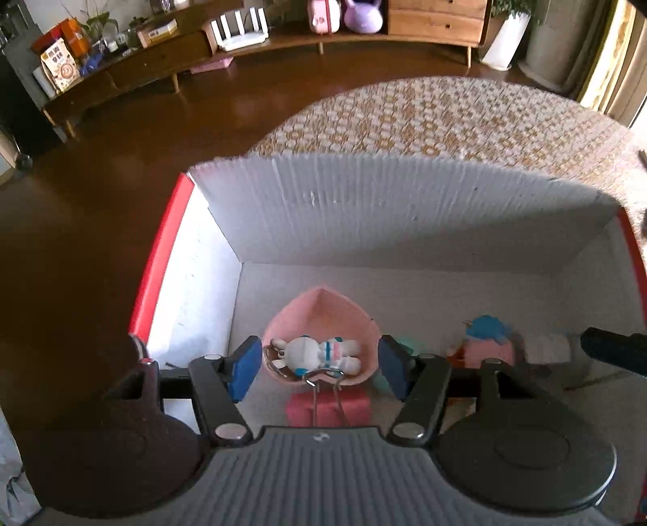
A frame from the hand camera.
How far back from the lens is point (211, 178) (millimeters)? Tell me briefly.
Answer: Looking through the camera, point (211, 178) is about 158 mm away.
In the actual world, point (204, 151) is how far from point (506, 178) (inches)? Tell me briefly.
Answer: The distance separating point (204, 151) and point (506, 178) is roughly 46.4 in.
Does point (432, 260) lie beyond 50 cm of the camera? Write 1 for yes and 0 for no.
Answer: 0
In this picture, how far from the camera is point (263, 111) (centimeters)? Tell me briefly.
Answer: From the viewpoint of this photo, point (263, 111) is 114.6 cm away.
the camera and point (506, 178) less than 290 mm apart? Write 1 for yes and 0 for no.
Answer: 1
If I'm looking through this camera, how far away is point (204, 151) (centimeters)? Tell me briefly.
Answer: Looking through the camera, point (204, 151) is about 108.2 cm away.
